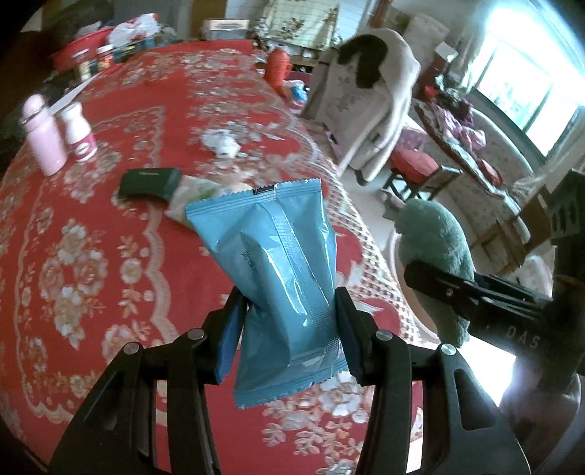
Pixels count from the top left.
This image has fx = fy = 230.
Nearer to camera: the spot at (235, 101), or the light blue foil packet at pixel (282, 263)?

The closer one is the light blue foil packet at pixel (282, 263).

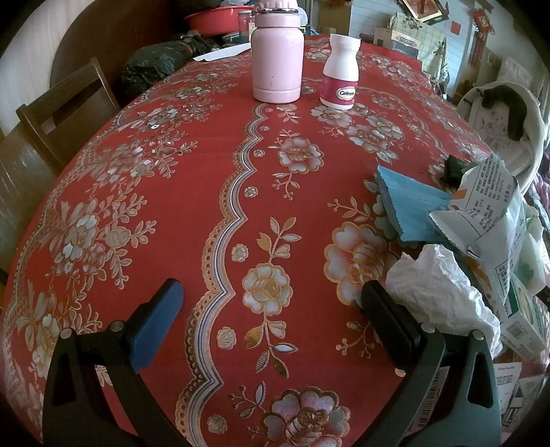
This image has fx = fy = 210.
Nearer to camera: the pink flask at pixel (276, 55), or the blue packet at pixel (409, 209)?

The closer one is the blue packet.

